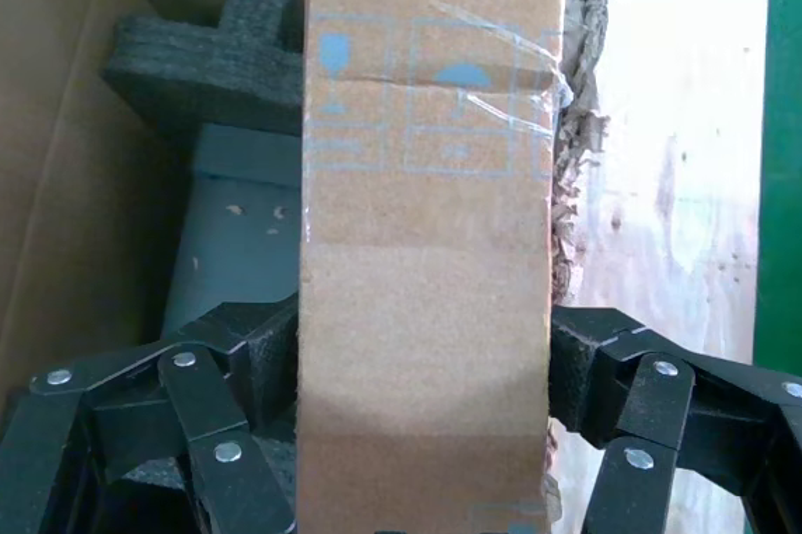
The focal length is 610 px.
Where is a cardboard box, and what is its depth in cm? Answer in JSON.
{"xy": [436, 42], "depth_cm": 11.8}
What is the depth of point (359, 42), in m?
0.118
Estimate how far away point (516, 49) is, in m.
0.119
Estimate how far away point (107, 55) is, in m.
0.427
